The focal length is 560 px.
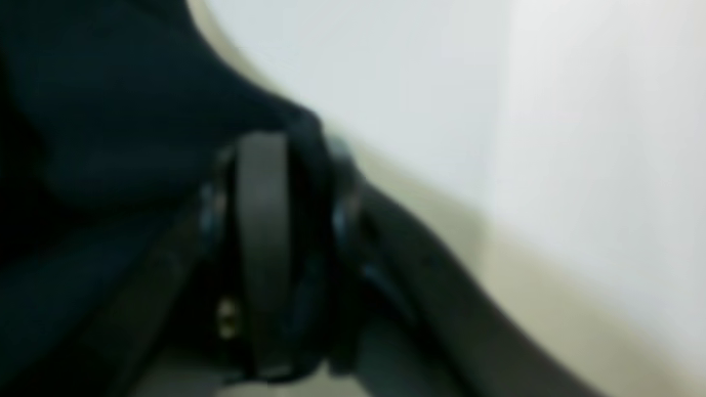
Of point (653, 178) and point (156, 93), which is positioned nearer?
point (156, 93)

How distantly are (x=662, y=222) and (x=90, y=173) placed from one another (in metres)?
0.19

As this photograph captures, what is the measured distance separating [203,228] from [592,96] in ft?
0.53

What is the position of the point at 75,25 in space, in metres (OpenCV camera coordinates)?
(-0.074, -0.046, 0.145)

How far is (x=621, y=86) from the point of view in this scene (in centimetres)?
20.8

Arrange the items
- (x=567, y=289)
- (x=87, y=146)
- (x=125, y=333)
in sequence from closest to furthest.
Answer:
(x=125, y=333)
(x=87, y=146)
(x=567, y=289)

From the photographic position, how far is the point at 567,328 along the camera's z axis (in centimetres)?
19.2

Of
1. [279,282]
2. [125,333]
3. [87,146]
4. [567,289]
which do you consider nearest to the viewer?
[125,333]

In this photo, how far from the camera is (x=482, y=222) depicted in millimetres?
188

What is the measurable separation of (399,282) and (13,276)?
0.11 m

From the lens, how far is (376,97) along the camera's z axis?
18.3 centimetres

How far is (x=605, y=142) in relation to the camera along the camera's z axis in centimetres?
20.4

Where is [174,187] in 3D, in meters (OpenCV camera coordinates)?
(-0.047, -0.003, 0.144)

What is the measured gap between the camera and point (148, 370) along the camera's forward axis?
6.2 cm

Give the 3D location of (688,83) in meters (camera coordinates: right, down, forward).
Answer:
(0.120, -0.041, 0.216)

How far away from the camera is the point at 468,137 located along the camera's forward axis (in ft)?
0.62

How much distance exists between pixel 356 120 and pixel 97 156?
0.08 meters

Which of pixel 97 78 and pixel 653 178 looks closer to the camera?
pixel 97 78

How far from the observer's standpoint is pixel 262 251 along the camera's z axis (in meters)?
0.10

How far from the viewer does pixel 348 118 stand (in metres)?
0.18

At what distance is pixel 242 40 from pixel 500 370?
14.0cm

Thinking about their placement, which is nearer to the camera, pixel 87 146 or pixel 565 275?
pixel 87 146
